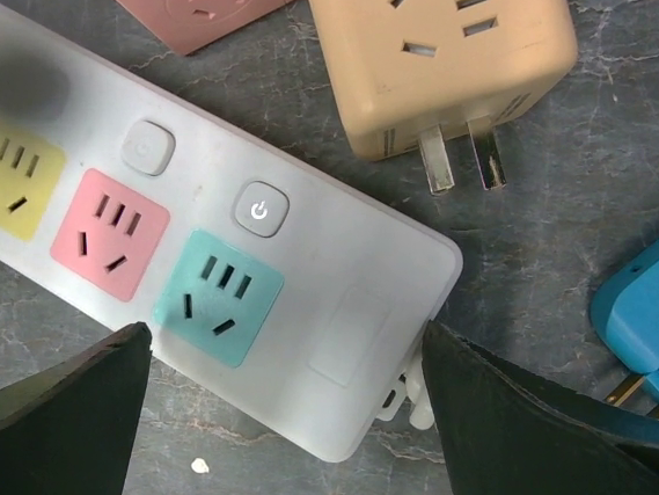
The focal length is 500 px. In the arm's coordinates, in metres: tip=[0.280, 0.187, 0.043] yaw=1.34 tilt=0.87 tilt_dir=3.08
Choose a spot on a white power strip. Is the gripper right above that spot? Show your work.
White power strip: pixel (346, 334)
Going straight down, the gripper lands at: (287, 332)
Error right in the picture ≈ 0.018 m
Error up in the picture ≈ 0.000 m
Picture right, in the arm's axes = (cos(yaw), sin(yaw)) = (cos(1.34), sin(1.34)) = (0.229, 0.973)
Picture up, in the arm's axes = (-sin(yaw), cos(yaw)) = (-0.973, 0.229)
Move = error right × picture right + error up × picture up = 0.018 × (0.229, 0.973) + 0.000 × (-0.973, 0.229) = (0.004, 0.018) m
New position = tip + move = (0.280, 0.187) + (0.004, 0.018) = (0.284, 0.205) m
Length of the move = √(0.004² + 0.018²) = 0.018 m
Lined up (within 0.02 m)? 0.018 < 0.02, so yes
